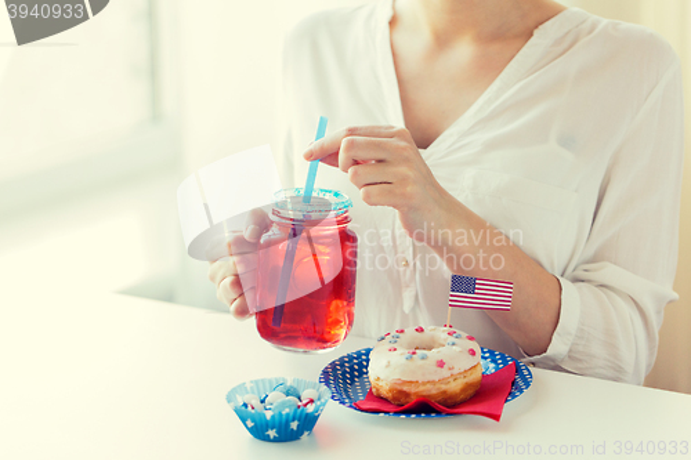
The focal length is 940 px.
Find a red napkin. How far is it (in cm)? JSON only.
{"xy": [470, 406], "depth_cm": 74.5}
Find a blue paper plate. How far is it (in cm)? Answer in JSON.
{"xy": [358, 379], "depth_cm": 81.9}
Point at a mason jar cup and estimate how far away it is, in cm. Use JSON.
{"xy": [307, 272], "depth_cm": 76.2}
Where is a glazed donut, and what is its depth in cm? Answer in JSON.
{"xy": [426, 366], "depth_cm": 74.7}
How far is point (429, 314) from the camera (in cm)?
100.8
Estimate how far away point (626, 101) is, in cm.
97.2
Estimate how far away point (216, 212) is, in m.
0.813
